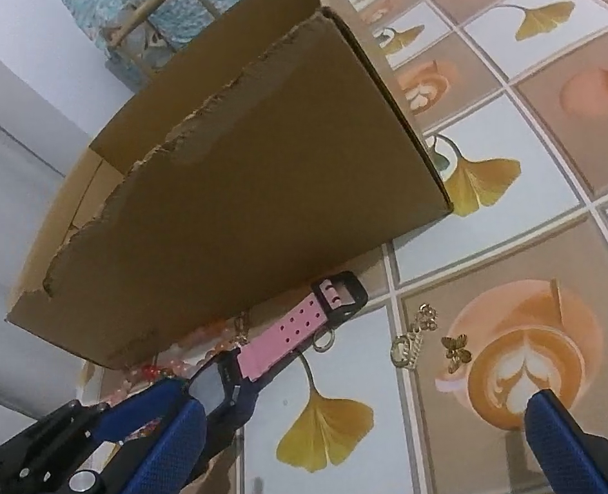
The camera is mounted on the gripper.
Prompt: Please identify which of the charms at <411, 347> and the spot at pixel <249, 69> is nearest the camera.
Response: The nearer one is the spot at pixel <249, 69>.

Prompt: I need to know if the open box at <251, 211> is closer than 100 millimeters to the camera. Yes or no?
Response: No

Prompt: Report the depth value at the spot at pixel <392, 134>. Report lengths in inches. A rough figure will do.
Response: About 6 inches from the camera.

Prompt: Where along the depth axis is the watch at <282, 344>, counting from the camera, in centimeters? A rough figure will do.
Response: Close to 20 centimeters.

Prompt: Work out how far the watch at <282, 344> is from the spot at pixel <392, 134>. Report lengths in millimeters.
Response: About 117 millimeters, straight-line.

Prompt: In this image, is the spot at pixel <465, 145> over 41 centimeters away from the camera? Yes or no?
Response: No

